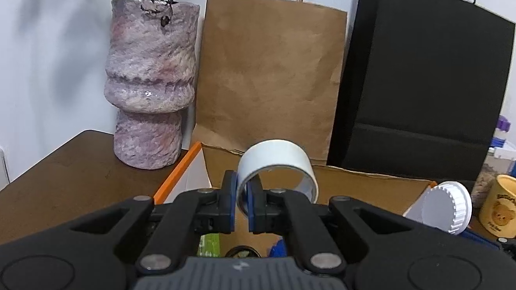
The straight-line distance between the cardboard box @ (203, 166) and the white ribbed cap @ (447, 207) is 29 centimetres.
